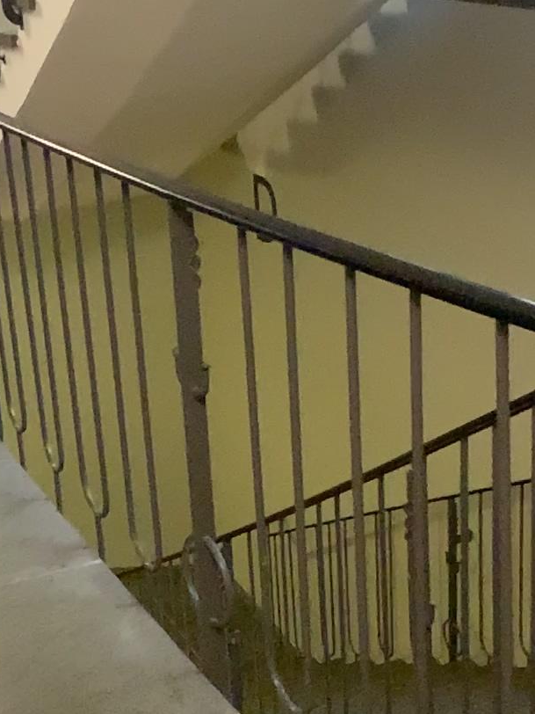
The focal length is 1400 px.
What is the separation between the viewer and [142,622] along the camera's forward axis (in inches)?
109

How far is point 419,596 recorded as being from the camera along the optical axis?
7.67 ft

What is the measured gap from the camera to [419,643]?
7.75ft

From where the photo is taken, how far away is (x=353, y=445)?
2.07 metres

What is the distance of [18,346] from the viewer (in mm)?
3300

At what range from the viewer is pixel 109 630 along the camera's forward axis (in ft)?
9.00
